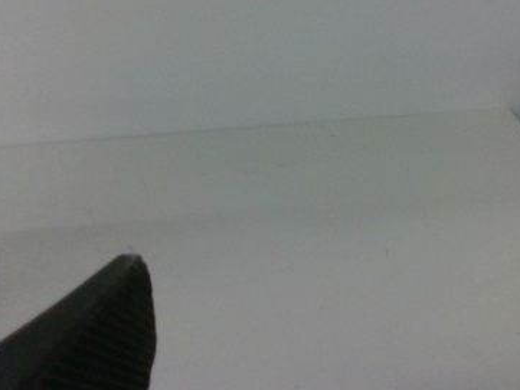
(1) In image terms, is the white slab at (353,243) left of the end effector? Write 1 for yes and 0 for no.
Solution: 0
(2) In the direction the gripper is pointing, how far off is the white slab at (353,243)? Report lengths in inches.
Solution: about 12.2 inches
